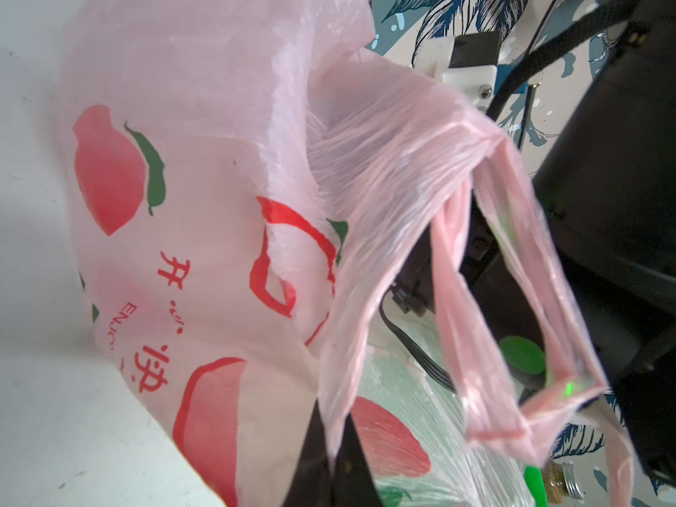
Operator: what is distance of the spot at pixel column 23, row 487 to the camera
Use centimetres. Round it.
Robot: I'd say 12 cm.
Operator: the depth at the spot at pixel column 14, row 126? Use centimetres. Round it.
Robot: About 15 cm from the camera.
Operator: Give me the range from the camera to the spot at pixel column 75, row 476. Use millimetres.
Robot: 137 mm or so.
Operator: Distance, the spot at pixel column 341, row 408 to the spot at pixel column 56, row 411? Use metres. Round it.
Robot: They're about 0.16 m apart.
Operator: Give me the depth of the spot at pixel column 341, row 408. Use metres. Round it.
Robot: Depth: 0.08 m.
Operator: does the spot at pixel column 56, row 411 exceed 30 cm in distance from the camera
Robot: no
